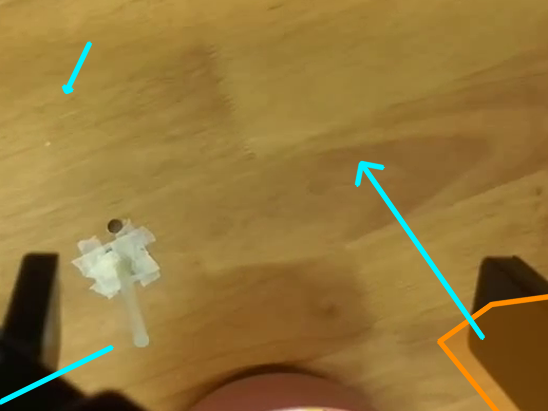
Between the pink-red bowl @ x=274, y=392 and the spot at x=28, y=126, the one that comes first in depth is the spot at x=28, y=126.
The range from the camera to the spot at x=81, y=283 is 17.8 in.
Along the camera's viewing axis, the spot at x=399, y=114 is 17.9 in out.
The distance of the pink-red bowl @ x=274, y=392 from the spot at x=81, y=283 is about 5.2 in.
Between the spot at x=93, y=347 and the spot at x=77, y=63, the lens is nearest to the spot at x=77, y=63.
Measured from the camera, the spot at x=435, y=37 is 17.2 in away.
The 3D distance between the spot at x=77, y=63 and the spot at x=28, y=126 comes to 1.7 in.
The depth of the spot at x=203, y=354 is 19.6 in.
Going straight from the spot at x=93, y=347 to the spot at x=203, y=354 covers 2.8 in.
